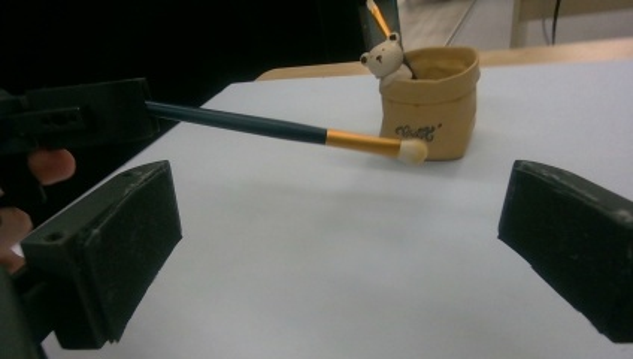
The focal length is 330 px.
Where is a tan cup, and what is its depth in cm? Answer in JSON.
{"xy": [429, 102], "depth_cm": 24.6}
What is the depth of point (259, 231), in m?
0.28
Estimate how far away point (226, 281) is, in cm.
24.6
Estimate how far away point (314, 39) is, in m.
1.40
